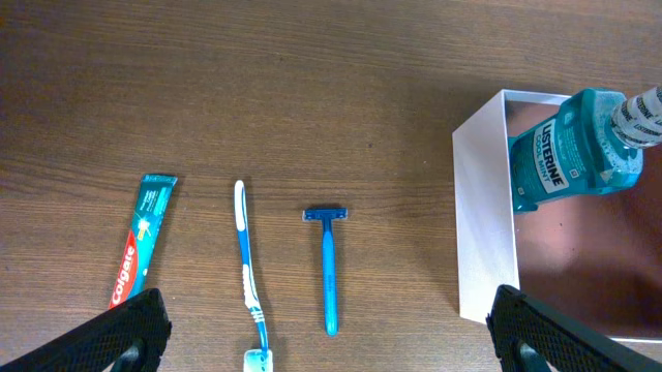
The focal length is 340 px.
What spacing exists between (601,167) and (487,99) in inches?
6.96

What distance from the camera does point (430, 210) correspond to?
34.2 cm

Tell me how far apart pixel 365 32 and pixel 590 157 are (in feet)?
0.87

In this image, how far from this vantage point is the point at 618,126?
0.21 meters

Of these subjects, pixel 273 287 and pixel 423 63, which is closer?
pixel 273 287

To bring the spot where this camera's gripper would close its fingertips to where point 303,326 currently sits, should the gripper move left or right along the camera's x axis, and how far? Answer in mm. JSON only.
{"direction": "left", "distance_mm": 24}

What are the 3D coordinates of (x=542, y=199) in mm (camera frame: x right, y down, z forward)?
(181, 11, 286)

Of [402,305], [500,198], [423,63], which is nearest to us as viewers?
[500,198]

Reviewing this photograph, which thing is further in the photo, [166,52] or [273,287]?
[166,52]

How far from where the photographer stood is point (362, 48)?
1.259 ft

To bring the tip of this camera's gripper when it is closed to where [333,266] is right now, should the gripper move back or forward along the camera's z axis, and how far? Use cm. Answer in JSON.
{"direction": "forward", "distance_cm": 21.2}

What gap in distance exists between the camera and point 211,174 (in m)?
0.33

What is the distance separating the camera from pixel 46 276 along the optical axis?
292 millimetres

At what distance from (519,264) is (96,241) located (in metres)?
0.41

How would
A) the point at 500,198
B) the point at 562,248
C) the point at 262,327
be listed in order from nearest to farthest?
the point at 500,198 → the point at 262,327 → the point at 562,248

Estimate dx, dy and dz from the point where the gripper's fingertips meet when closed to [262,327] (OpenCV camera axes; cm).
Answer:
(-5.9, 8.8, 19.6)

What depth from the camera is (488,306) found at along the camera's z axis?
0.27 m

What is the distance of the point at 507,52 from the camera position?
0.40 m

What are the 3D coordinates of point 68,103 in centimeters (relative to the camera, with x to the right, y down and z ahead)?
(-26.4, -8.4, 33.4)

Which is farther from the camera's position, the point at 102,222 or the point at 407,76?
the point at 407,76

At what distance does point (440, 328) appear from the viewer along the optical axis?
313mm

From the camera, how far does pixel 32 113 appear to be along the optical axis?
0.33m

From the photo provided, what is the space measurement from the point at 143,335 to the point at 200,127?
288 millimetres

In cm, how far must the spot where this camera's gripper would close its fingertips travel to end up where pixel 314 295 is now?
22.5

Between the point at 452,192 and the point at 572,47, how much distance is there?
26.0 cm

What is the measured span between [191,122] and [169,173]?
0.06 meters

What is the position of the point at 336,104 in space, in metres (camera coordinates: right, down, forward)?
(0.005, -0.088, 0.362)
